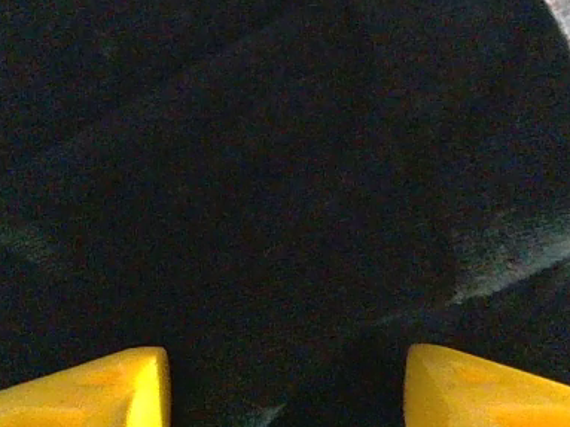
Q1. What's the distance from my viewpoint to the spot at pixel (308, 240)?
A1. 9.2 cm from the camera.

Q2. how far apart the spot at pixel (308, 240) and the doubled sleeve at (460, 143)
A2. Close to 2.8 cm.

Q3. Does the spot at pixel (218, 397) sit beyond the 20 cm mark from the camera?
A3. No

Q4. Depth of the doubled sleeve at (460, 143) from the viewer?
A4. It's about 9.0 cm away.

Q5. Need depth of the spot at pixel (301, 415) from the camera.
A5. Approximately 10.1 cm.

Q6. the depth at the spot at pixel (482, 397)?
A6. I'd say 7.4 cm.

